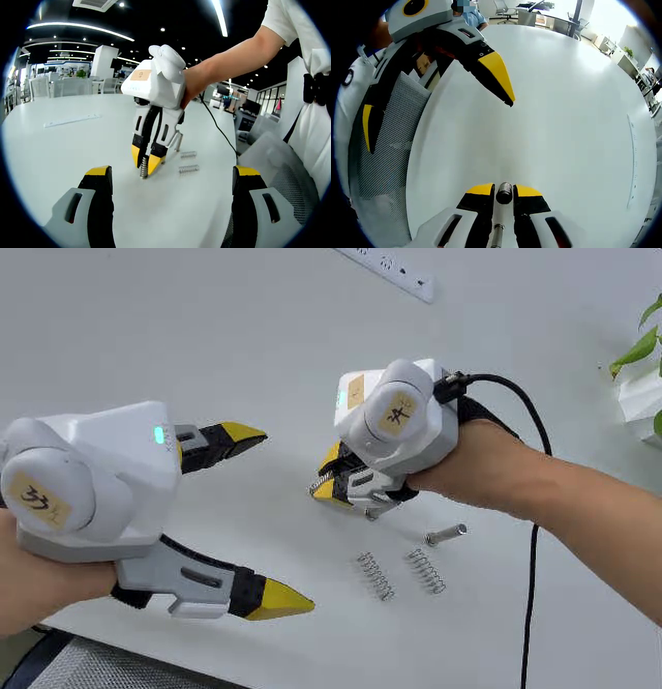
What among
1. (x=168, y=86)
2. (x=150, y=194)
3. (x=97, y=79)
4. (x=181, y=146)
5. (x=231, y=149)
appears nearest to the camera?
(x=168, y=86)

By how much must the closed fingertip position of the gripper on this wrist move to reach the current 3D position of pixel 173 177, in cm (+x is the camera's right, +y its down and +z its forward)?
(0.4, 7.0, 11.1)

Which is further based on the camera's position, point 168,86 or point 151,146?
point 151,146

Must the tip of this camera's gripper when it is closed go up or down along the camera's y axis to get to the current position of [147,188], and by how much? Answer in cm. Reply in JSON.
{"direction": "down", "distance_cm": 7.4}

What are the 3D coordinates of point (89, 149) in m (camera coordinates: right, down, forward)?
(-0.217, 0.076, 0.229)

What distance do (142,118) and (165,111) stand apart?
0.045 m

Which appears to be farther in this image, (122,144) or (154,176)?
(122,144)

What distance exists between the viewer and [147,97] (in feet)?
0.358

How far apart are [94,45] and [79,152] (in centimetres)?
694.5

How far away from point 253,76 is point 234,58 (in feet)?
20.298

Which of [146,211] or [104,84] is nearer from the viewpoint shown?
[146,211]

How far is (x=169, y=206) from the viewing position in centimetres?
15.1

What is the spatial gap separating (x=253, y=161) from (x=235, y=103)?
5.529 metres

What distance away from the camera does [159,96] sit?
0.373ft

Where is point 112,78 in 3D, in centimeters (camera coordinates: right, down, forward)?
(-169.3, -123.7, 272.1)

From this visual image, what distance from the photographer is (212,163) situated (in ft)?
0.979

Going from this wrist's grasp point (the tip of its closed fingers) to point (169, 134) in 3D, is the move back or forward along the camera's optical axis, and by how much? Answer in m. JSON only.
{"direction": "forward", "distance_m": 0.047}

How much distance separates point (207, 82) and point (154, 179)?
222 mm

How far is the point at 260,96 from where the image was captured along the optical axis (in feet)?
14.356

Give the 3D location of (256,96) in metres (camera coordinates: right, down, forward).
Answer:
(5.041, -1.421, 4.725)

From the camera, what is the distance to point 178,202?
0.163 metres

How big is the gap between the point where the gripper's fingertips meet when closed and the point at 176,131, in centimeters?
6.4

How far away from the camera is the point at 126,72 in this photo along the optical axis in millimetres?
5770

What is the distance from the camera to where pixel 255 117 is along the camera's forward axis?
2315mm

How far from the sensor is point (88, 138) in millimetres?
268

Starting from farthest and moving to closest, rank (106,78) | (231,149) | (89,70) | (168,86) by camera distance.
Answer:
(89,70) > (106,78) > (231,149) > (168,86)

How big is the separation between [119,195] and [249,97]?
6.946m
